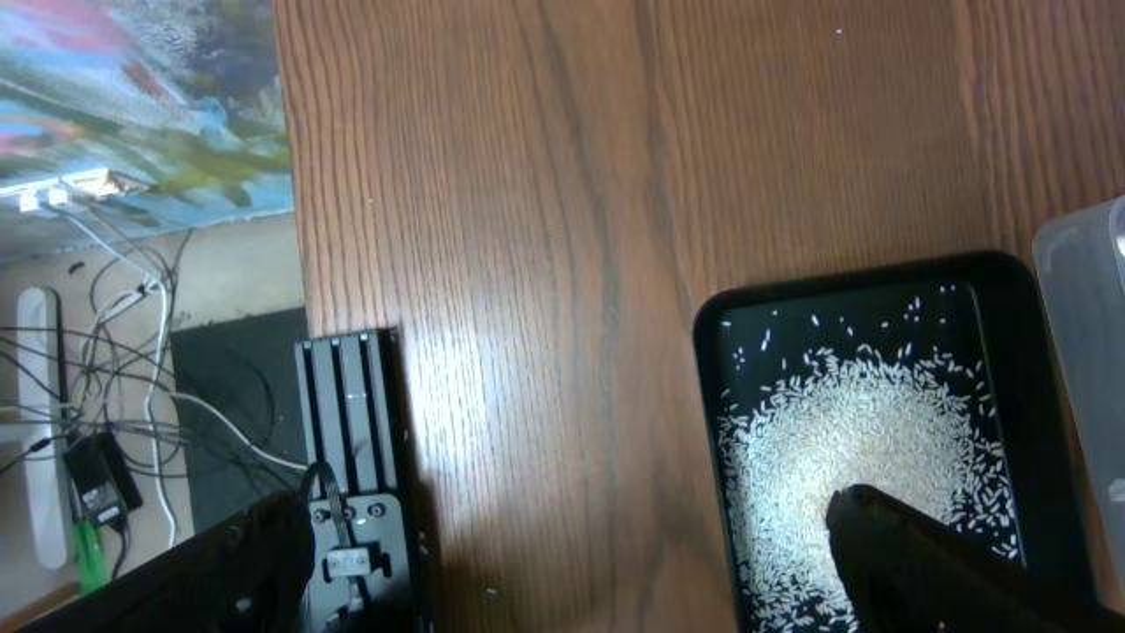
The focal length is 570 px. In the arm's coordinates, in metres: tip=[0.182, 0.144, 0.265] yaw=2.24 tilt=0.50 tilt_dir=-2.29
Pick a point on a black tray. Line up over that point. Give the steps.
Black tray: pixel (1002, 340)
Going straight down, the gripper lands at: (607, 385)
Offset right in the image ≈ 0.230 m
Offset up in the image ≈ 0.031 m
Image right, in the arm's axes = (cos(yaw), sin(yaw)) = (cos(2.24), sin(2.24)) = (-0.620, 0.784)
Image up, in the arm's axes = (-sin(yaw), cos(yaw)) = (-0.784, -0.620)
Move = offset right × image right + offset up × image up = 0.230 × (-0.620, 0.784) + 0.031 × (-0.784, -0.620) = (-0.167, 0.161) m
New position = tip + move = (0.182, 0.144) + (-0.167, 0.161) = (0.015, 0.305) m
Length of the move = √((-0.167)² + 0.161²) = 0.232 m
Lined up before moving (within 0.02 m)? 0.232 ≥ 0.02, so no
